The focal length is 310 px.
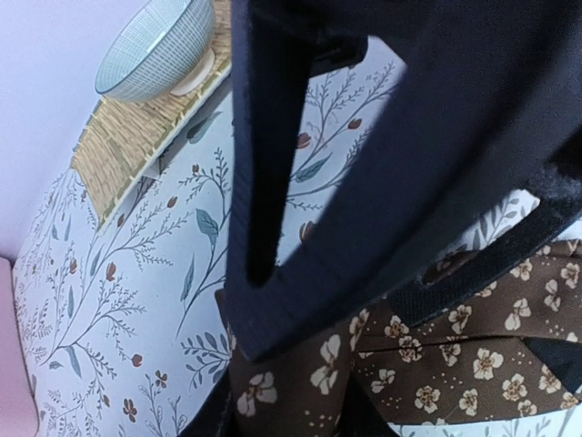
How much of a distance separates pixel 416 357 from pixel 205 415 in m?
0.086

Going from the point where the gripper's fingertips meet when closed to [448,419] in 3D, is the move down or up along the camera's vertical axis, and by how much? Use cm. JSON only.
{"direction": "down", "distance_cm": 3.1}

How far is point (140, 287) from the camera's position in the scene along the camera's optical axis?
19.1 cm

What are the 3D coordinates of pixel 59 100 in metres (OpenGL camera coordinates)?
(-0.295, 0.146, -0.307)

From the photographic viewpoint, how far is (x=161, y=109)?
0.232 meters

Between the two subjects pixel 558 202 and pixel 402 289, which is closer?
pixel 558 202

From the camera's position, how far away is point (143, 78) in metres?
0.165

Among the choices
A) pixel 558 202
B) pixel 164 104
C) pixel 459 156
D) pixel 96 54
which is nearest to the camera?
pixel 459 156

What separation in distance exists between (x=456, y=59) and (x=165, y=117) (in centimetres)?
23.7

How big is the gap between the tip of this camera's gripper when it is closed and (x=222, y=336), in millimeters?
70

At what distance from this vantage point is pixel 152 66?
160 mm

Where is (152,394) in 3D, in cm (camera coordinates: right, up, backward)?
(-8.6, -11.4, -16.1)

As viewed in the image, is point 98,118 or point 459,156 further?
point 98,118

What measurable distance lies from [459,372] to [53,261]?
14.48 inches

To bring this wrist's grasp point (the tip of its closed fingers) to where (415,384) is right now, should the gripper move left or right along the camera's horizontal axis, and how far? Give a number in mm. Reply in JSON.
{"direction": "right", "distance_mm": 51}

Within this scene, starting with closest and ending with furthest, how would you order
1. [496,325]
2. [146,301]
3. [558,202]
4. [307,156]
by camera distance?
[558,202]
[496,325]
[307,156]
[146,301]

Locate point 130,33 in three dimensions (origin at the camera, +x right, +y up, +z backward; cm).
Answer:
(-13.5, 15.5, -21.1)

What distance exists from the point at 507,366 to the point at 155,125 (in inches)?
10.47

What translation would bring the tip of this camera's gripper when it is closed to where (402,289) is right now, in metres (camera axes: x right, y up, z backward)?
(0.039, 0.026, -0.005)

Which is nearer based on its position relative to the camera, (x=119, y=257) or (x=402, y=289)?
(x=402, y=289)

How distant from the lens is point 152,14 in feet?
0.681

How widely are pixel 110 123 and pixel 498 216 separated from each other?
29.8 centimetres

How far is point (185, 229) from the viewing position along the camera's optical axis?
187 mm

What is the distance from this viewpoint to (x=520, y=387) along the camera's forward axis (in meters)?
0.086

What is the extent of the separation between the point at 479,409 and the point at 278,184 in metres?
0.119

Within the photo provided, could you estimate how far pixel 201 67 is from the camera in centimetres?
20.3

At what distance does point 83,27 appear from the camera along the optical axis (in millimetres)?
273
